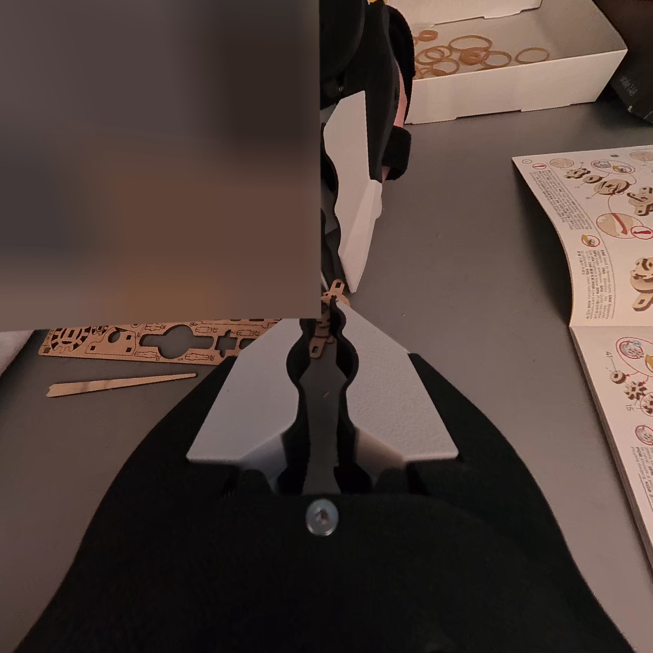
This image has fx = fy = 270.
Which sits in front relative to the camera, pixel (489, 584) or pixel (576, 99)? Pixel (489, 584) is the nearer one.
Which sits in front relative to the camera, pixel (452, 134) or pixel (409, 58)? Pixel (409, 58) is the nearer one.
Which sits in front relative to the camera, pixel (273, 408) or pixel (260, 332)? Pixel (273, 408) is the nearer one.
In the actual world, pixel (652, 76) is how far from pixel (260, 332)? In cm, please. About 32.1 centimetres, straight-line.
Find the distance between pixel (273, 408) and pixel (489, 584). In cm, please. 5.5 centimetres
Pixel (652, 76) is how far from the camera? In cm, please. I'd estimate 18.9 centimetres.
